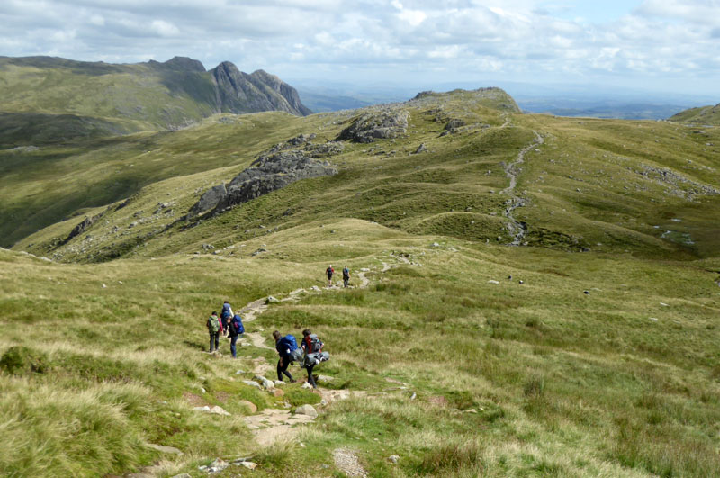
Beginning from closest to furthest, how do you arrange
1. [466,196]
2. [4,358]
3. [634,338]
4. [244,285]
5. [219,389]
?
1. [4,358]
2. [219,389]
3. [634,338]
4. [244,285]
5. [466,196]

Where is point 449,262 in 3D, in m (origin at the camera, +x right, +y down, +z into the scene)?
(11.08, 2.90, 47.56)

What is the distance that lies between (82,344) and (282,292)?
19171 mm

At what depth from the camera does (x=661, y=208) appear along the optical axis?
7519 centimetres

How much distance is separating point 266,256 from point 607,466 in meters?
45.6

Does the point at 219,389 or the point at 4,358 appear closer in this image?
the point at 4,358

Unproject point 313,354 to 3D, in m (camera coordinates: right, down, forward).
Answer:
(-1.83, 4.54, 15.16)

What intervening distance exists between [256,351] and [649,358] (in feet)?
80.5

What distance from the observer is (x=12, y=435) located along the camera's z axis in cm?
566

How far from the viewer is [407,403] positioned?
12.6 metres

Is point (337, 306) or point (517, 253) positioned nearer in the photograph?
point (337, 306)

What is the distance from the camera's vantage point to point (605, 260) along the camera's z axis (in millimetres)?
52406

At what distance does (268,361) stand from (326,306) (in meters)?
10.3

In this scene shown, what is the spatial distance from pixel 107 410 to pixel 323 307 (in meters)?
21.8

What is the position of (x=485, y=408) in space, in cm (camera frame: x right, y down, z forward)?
(437, 589, 1339)

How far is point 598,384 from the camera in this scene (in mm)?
18844

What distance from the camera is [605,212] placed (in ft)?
236

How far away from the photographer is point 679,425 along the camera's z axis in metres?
14.0

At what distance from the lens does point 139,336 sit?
65.7 ft

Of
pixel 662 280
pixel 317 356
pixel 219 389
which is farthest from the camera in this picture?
pixel 662 280

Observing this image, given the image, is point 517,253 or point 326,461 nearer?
point 326,461

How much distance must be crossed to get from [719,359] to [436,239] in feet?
123

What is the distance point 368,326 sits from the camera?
2680 centimetres
